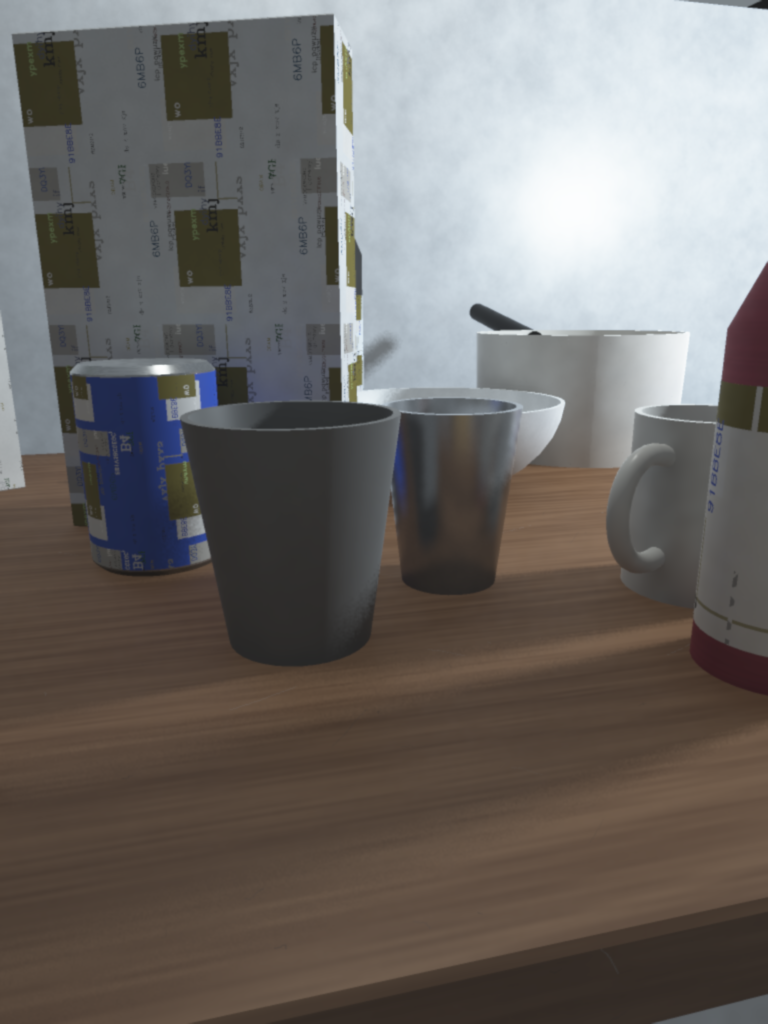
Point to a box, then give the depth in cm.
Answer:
(195, 203), 41.0 cm

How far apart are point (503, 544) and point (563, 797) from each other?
0.235 metres

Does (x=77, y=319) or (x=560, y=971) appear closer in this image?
(x=560, y=971)

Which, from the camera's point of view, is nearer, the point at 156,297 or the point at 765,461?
the point at 765,461

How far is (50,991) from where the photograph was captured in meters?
0.149

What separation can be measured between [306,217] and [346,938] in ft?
1.175

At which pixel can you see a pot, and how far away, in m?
(583, 381), 0.622 m

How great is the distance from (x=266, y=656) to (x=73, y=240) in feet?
0.959

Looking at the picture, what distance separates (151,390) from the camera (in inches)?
14.02

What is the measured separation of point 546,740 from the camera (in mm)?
235

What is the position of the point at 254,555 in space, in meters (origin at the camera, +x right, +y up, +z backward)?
(-0.048, -0.016, -0.268)

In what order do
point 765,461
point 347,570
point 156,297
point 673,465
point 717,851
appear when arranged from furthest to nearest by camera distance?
point 156,297, point 673,465, point 347,570, point 765,461, point 717,851

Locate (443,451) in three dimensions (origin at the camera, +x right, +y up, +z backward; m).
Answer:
(0.027, 0.028, -0.329)

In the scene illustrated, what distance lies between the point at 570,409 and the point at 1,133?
0.757 m

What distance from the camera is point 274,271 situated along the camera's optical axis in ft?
1.359

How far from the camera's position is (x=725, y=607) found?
0.874ft

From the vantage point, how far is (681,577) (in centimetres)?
33.7

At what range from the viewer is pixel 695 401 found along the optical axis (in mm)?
1178

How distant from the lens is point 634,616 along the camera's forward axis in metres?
0.330
